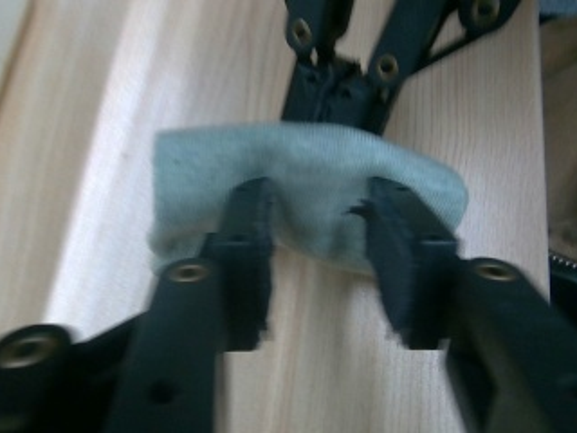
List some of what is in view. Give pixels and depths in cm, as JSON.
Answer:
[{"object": "small grey-green knit cloth", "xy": [307, 163], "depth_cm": 9.0}]

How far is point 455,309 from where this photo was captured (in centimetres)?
7.2

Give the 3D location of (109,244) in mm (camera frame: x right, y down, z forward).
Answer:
(-67, 10, 146)

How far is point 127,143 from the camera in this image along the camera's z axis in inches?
6.19

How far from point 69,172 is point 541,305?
6.35 inches

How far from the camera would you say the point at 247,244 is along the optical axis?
0.073m

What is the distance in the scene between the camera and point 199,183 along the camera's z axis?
0.280ft

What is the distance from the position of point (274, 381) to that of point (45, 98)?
14.8 centimetres

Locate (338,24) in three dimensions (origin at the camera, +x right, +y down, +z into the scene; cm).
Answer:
(1.2, -4.8, 9.6)

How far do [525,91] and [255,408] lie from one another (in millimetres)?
157

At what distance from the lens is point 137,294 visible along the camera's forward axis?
141mm

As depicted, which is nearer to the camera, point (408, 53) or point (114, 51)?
point (408, 53)

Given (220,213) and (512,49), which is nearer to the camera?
(220,213)

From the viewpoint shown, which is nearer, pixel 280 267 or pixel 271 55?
pixel 280 267

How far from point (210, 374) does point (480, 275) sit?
0.161 ft

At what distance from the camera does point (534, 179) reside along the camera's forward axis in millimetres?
144

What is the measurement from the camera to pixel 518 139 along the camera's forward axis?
0.487ft

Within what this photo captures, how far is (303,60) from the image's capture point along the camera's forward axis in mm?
92
